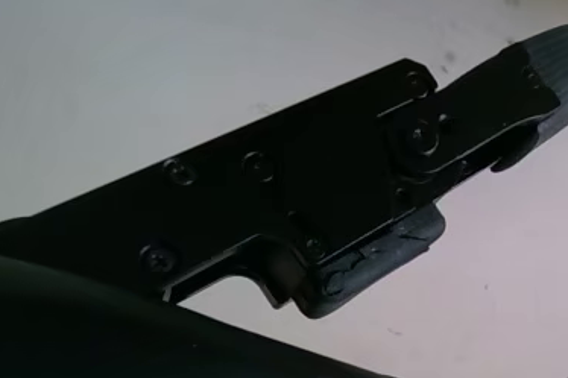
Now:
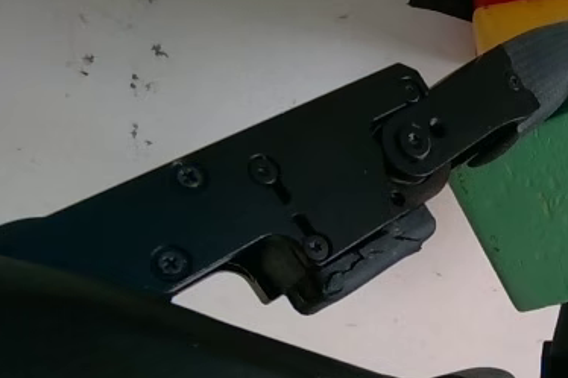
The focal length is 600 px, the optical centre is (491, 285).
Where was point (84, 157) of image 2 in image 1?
hidden
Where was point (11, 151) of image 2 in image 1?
hidden
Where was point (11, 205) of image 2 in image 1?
hidden
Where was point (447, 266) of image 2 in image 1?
out of view
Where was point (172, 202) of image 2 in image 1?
on the gripper
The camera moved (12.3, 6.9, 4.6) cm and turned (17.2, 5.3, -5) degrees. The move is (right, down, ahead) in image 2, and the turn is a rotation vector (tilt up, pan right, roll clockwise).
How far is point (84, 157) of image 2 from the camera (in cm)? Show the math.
Same point in image 1: hidden, so can't triangulate
Estimated depth ≈ 28.1 cm
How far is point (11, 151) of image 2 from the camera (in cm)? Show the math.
Same point in image 1: hidden, so can't triangulate
Estimated depth ≈ 27.6 cm
